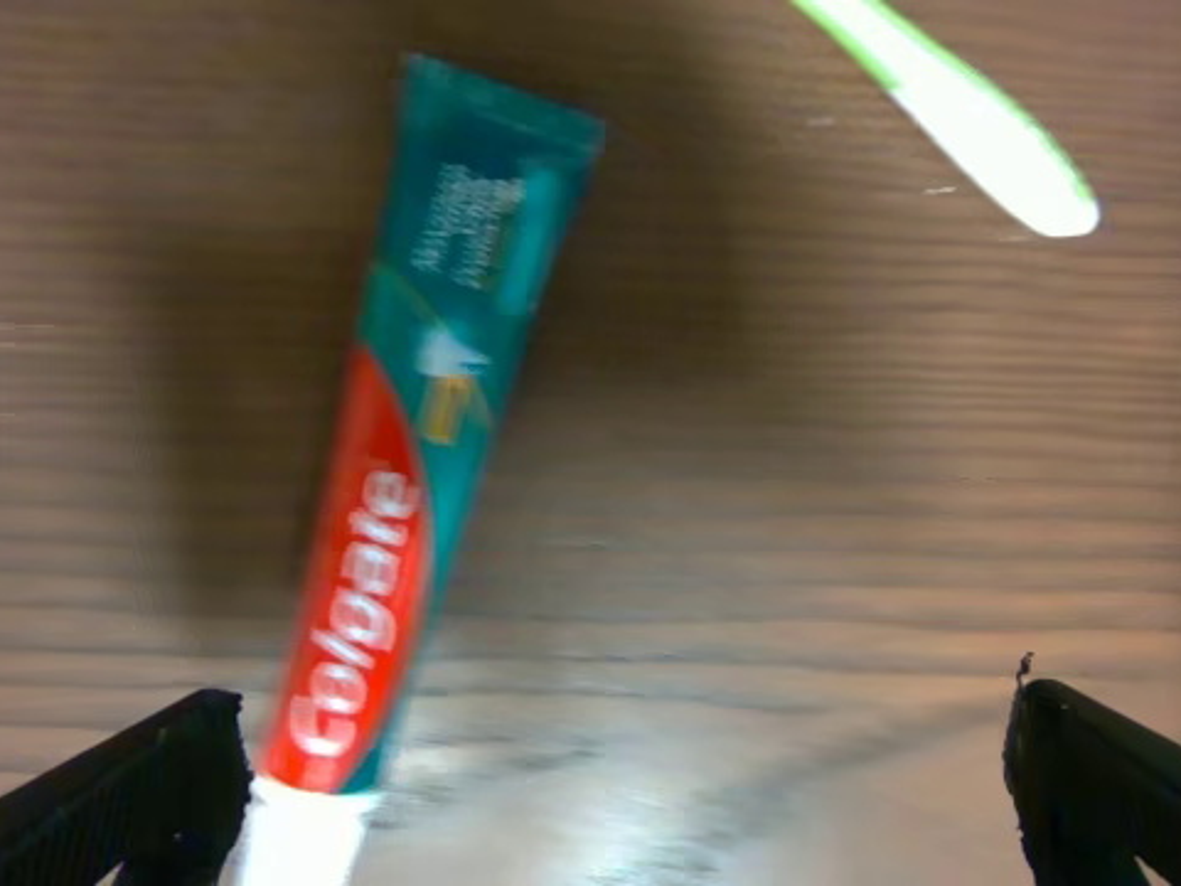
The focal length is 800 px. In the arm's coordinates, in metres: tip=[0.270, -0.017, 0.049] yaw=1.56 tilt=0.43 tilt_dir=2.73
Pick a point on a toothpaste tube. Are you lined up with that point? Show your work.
Toothpaste tube: at (498, 148)
Spot straight below the gripper: (550, 597)
Offset right in the picture ≈ -0.011 m
Offset up in the picture ≈ 0.084 m
Picture right, in the arm's axes = (cos(yaw), sin(yaw)) = (cos(1.56), sin(1.56)) = (0.011, 1.000)
Picture up, in the arm's axes = (-sin(yaw), cos(yaw)) = (-1.000, 0.011)
Move = offset right × picture right + offset up × picture up = -0.011 × (0.011, 1.000) + 0.084 × (-1.000, 0.011) = (-0.084, -0.010) m
New position = tip + move = (0.270, -0.017) + (-0.084, -0.010) = (0.186, -0.027) m
Length of the move = √((-0.084)² + (-0.010)²) = 0.085 m
Lined up (within 0.02 m)? 0.085 ≥ 0.02, so no
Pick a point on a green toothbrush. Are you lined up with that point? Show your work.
Green toothbrush: at (985, 131)
Spot straight below the gripper: (550, 597)
Offset right in the picture ≈ 0.088 m
Offset up in the picture ≈ 0.095 m
Picture right, in the arm's axes = (cos(yaw), sin(yaw)) = (cos(1.56), sin(1.56)) = (0.011, 1.000)
Picture up, in the arm's axes = (-sin(yaw), cos(yaw)) = (-1.000, 0.011)
Move = offset right × picture right + offset up × picture up = 0.088 × (0.011, 1.000) + 0.095 × (-1.000, 0.011) = (-0.094, 0.089) m
New position = tip + move = (0.270, -0.017) + (-0.094, 0.089) = (0.176, 0.072) m
Length of the move = √((-0.094)² + 0.089²) = 0.129 m
Lined up (within 0.02 m)? 0.129 ≥ 0.02, so no
